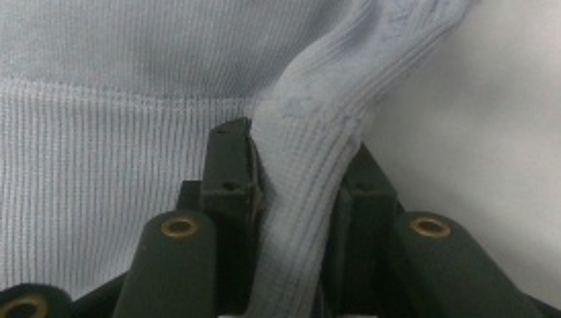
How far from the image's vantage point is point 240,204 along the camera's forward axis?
0.248 ft

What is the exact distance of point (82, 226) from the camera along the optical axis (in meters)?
0.101

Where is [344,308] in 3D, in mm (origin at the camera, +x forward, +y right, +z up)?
(82, 11, -26)

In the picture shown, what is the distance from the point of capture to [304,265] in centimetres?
8.0

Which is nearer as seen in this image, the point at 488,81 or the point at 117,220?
the point at 117,220

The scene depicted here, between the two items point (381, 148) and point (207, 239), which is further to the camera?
point (381, 148)

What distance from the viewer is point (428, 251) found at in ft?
0.224

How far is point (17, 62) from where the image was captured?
10.2cm

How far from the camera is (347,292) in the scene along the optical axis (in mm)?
81

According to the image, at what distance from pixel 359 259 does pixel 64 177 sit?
6.8 centimetres

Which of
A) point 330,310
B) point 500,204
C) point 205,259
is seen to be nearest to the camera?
point 205,259

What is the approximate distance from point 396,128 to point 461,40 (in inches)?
1.23

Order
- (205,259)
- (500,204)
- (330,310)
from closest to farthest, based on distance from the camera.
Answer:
(205,259) → (330,310) → (500,204)

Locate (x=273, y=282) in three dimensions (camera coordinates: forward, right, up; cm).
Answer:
(8.0, -0.2, -2.2)

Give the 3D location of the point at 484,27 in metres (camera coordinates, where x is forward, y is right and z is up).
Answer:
(0.130, 0.057, 0.037)

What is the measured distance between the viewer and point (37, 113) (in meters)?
0.098

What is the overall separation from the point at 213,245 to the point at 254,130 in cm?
3.3

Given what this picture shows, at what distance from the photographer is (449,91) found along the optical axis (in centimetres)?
12.7

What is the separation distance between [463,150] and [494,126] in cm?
1.0

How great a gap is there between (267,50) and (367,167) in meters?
0.042

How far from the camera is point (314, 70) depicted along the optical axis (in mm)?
94

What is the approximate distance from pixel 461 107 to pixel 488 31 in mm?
24
